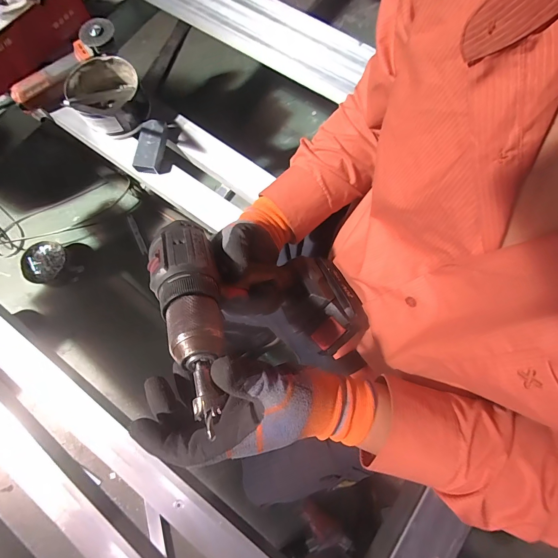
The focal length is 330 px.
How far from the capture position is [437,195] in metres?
0.240

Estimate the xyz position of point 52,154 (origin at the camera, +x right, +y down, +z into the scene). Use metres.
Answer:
(-0.933, -0.511, 1.367)

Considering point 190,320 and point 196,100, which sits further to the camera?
point 196,100

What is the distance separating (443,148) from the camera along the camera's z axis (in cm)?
23.7

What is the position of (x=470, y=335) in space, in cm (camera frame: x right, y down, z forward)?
(14.4, 4.3, 24.9)

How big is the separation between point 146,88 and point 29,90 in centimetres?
103.4

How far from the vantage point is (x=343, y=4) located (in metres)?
1.779

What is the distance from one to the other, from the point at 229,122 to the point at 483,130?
1642 millimetres

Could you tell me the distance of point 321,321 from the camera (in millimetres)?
377

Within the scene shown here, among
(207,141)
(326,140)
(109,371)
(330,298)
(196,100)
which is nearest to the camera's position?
(330,298)

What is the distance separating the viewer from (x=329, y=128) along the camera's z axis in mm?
415

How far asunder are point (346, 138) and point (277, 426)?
13.12 inches

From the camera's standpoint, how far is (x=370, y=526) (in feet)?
3.625

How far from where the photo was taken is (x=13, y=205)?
1468 mm

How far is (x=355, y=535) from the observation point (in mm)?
1081

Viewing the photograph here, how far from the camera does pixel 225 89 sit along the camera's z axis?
1.677 meters

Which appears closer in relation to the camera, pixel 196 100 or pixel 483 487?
pixel 483 487

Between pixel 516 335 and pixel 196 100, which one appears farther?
pixel 196 100

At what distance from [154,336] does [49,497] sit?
0.710 metres

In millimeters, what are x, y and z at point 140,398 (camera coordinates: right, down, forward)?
(-500, 430, 1200)

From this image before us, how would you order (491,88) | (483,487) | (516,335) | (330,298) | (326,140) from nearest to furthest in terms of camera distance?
(491,88)
(516,335)
(483,487)
(330,298)
(326,140)

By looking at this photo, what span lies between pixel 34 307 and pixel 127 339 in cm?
39.6

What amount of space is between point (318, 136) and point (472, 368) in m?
0.317
